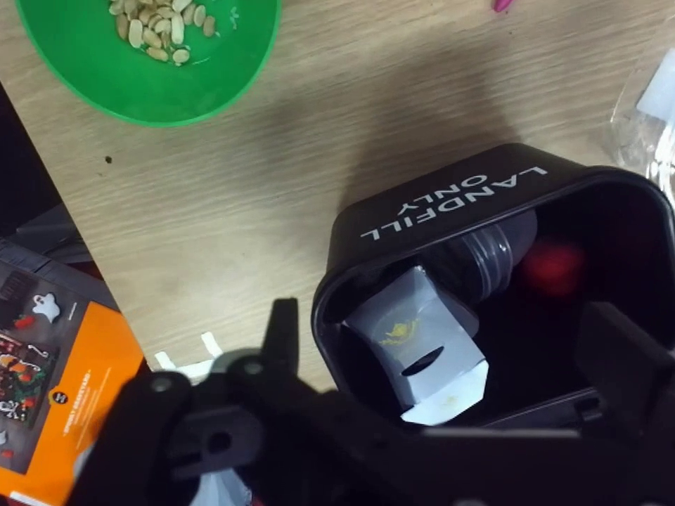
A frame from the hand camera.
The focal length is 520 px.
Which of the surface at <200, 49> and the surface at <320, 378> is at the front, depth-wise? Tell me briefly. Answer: The surface at <200, 49>, I think.
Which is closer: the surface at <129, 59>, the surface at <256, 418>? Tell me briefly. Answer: Closer: the surface at <256, 418>
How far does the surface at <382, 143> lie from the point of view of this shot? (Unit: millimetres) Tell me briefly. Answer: Approximately 397 millimeters.
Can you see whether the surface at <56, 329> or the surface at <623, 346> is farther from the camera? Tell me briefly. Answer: The surface at <56, 329>, by depth.
